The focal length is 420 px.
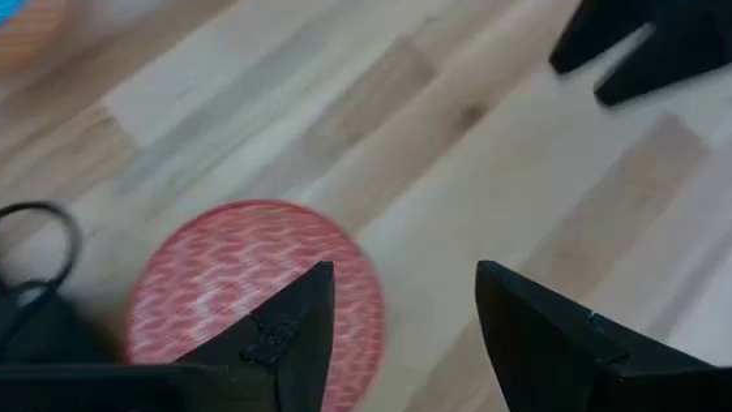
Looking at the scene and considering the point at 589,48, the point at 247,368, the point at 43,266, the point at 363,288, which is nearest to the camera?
the point at 247,368

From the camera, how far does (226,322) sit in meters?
0.212

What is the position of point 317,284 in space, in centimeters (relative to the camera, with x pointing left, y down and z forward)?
(1.0, 1.7, 9.0)

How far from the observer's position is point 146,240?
260 mm

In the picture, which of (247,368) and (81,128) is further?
(81,128)

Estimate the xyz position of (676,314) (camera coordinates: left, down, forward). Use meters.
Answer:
(-0.219, 0.077, 0.293)

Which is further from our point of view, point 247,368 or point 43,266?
point 43,266

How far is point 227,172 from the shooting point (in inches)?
10.68

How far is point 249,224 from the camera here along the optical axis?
0.710ft

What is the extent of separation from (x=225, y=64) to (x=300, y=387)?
257 millimetres

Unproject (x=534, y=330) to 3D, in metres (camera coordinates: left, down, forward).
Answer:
(-0.030, 0.023, 0.076)

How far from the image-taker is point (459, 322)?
27.6 centimetres

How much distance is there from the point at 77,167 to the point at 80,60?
7.1 cm

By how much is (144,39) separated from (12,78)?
83 mm

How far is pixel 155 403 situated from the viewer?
1.39 inches

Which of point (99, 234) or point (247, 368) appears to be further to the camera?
point (99, 234)

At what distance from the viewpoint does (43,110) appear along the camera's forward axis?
0.865 feet

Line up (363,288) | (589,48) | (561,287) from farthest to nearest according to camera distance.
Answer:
(561,287) → (363,288) → (589,48)

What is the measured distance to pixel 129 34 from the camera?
0.276 metres

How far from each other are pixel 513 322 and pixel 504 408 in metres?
0.226

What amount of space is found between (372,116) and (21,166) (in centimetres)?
22.1

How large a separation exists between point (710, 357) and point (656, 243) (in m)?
0.087

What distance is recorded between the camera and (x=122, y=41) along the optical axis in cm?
27.5
